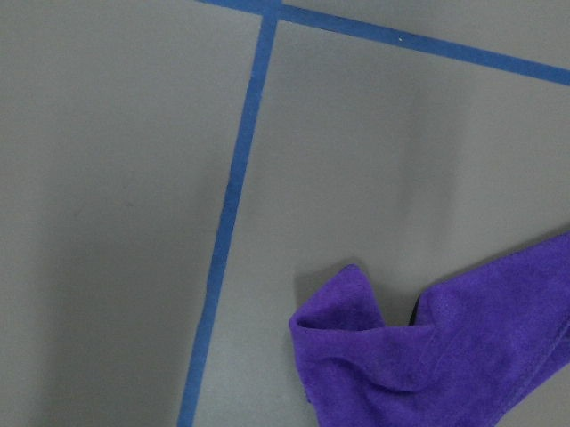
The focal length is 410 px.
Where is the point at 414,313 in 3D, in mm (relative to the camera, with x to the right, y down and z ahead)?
(84, 67, 270)

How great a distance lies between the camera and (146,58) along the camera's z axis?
0.842ft

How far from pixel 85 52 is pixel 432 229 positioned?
0.25 metres

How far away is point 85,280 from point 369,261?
7.13 inches

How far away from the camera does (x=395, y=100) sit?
0.871 ft

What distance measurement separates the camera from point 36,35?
9.95 inches

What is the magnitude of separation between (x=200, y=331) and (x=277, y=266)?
0.212 feet

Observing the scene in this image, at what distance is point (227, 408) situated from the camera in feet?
0.88

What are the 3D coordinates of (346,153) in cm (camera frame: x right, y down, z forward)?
(3.9, -3.8, 26.5)

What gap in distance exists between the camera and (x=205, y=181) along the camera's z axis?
0.857 feet

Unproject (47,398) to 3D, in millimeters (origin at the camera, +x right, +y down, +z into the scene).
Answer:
(-152, 119, 262)

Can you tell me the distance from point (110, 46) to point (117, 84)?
24 millimetres

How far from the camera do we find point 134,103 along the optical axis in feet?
0.84

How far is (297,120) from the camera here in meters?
0.26

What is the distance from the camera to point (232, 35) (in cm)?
25.9

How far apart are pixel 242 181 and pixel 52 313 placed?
14.7 cm

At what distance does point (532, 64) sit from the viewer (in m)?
0.27

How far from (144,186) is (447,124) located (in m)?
0.20
